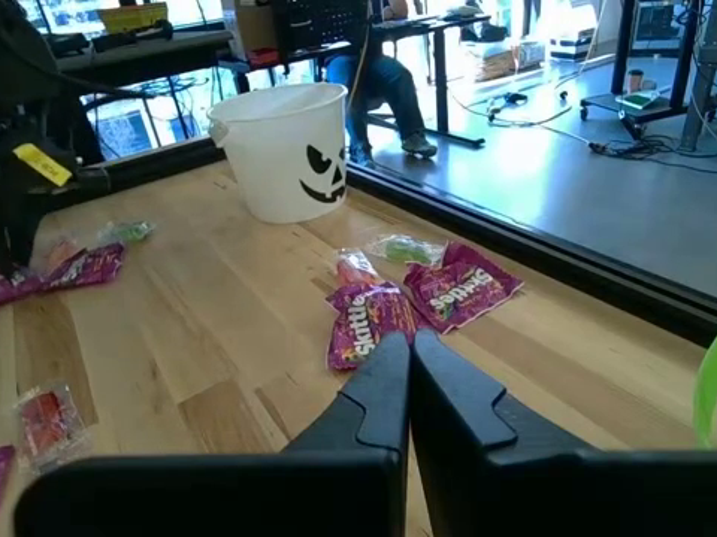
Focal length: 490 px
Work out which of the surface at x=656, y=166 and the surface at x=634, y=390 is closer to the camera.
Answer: surface at x=634, y=390
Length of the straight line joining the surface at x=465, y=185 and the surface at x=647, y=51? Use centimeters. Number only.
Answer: 222
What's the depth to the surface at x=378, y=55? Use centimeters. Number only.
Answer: 303
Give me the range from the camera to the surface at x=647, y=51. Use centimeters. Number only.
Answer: 371
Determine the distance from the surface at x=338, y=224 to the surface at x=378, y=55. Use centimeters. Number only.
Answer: 284
